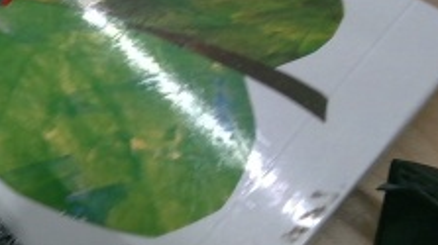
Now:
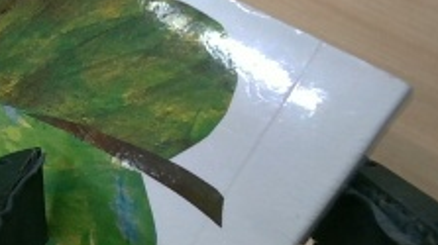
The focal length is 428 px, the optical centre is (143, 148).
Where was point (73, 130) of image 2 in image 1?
moved
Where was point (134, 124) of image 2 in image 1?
moved
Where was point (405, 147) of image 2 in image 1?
out of view
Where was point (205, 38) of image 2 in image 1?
moved
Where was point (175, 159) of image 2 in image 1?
moved
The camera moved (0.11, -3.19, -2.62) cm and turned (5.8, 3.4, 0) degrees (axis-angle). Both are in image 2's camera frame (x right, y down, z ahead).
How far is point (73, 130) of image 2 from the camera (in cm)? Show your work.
Same point in image 1: it moved, so can't triangulate
Depth by eye ~ 9.0 cm
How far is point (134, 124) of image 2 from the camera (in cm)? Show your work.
Same point in image 1: it moved, so can't triangulate
Depth by eye ~ 8.4 cm
